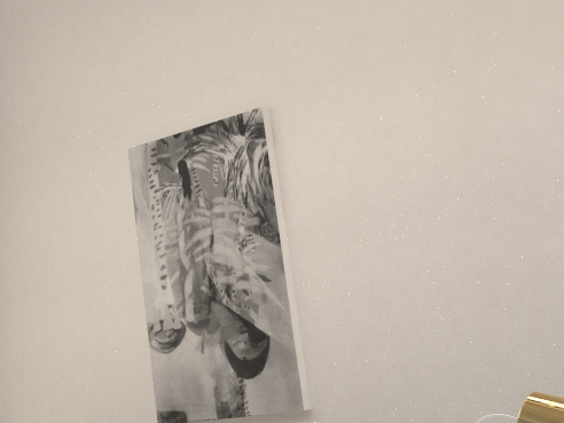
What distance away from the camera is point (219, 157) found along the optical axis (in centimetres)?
414

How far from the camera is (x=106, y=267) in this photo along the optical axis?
453cm

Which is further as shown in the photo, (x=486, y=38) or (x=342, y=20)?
(x=342, y=20)

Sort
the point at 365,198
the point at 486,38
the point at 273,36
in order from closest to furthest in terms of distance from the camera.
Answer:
the point at 486,38
the point at 365,198
the point at 273,36

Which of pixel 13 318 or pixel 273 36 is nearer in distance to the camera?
pixel 273 36

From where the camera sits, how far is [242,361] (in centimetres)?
403

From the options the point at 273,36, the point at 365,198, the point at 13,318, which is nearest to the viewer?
the point at 365,198

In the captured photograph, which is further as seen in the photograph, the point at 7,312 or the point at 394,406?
the point at 7,312

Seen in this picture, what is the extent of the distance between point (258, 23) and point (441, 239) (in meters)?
1.20

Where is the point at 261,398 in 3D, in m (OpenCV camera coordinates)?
(-0.08, 0.72, 3.97)

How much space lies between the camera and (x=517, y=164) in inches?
137

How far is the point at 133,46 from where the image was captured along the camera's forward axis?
4.51 m

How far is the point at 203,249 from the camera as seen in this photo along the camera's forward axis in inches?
164

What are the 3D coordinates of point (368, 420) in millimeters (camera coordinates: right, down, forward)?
(312, 753, 3759)

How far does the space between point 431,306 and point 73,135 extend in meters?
1.96

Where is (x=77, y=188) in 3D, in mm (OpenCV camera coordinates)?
(-945, -106, 4666)

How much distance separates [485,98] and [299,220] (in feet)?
2.87

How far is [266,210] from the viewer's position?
13.1 feet

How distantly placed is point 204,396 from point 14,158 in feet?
5.32

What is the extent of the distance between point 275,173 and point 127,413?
126 cm

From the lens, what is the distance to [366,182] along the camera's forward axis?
381 centimetres

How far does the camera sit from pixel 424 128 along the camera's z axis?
12.1ft

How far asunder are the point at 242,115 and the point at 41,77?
1.28 meters
